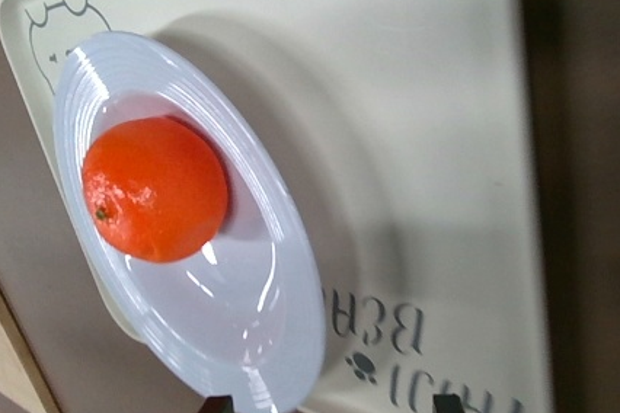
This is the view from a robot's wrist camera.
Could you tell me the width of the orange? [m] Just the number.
0.071
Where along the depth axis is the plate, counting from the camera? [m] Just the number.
0.333
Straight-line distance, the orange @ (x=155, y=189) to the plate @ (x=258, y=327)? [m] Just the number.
0.109
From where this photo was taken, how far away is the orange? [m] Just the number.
0.268
